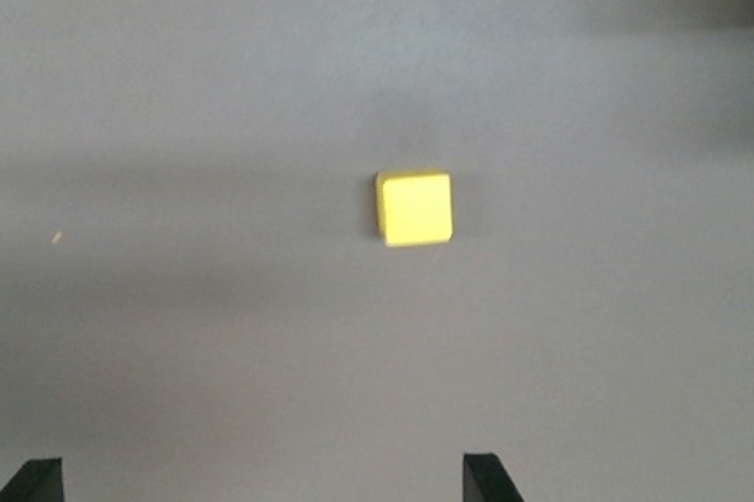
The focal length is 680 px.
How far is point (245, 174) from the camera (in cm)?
55.1
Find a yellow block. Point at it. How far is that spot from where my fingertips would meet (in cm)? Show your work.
Where the fingertips would meet: at (264, 467), depth ≈ 16.4 cm
Yellow block: at (415, 200), depth ≈ 51.4 cm
Forward = object depth - fingertip depth = 51.4 - 16.4 = 35.0 cm
Right of the fingertips ≈ 9.2 cm
Down from the fingertips ≈ -7.6 cm
Straight-line distance = √(forward² + right² + down²) = √(35.0² + 9.2² + (-7.6)²) = 37.0 cm
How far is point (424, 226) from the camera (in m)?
0.517
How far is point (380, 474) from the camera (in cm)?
60.4
